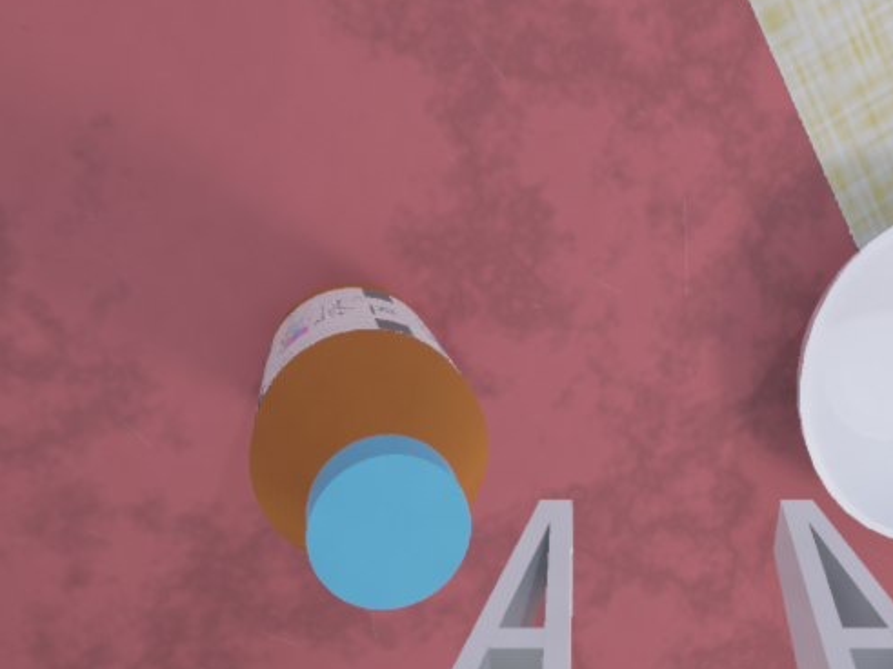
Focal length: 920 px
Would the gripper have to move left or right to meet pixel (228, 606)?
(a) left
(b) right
a
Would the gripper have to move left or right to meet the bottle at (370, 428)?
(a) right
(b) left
b
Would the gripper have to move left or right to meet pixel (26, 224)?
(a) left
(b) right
a
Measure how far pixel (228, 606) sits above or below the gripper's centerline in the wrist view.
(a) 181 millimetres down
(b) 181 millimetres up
a
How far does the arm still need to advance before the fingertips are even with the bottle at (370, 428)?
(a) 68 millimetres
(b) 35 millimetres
a
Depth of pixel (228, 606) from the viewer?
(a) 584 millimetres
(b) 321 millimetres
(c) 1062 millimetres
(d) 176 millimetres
b
